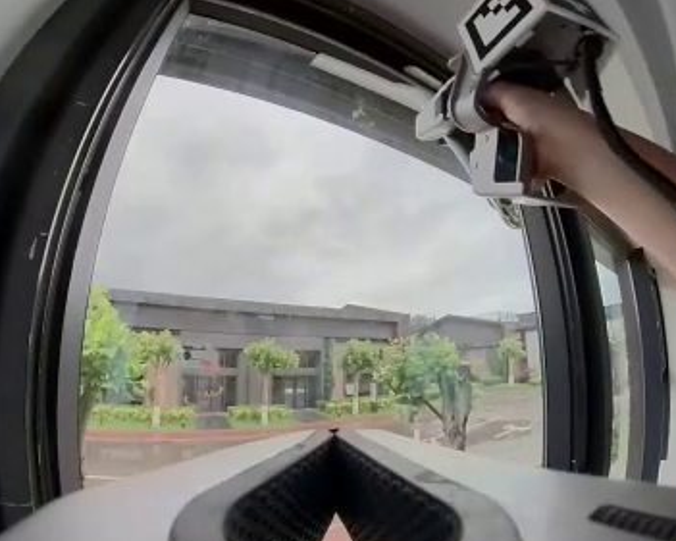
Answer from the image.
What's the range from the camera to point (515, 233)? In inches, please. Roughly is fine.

25 inches

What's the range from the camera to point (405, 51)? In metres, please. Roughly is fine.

0.39 metres

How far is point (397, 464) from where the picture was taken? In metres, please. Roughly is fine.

0.07 metres

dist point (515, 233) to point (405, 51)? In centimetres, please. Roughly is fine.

48 centimetres

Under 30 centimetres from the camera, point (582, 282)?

no

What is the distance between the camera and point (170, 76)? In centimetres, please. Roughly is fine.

32 centimetres

